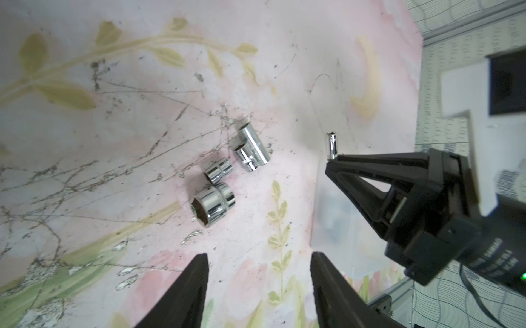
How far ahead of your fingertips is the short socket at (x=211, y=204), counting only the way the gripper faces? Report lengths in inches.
2.5 inches
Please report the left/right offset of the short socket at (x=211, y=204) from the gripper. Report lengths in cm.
left: 4.2 centimetres
